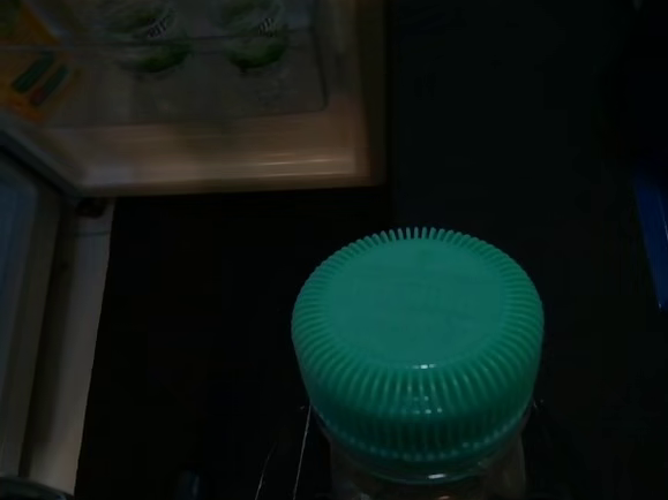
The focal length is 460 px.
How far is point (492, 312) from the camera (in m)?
0.064
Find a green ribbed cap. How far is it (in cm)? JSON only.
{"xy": [419, 322], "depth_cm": 6.4}
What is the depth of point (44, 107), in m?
0.423
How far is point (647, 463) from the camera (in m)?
0.560
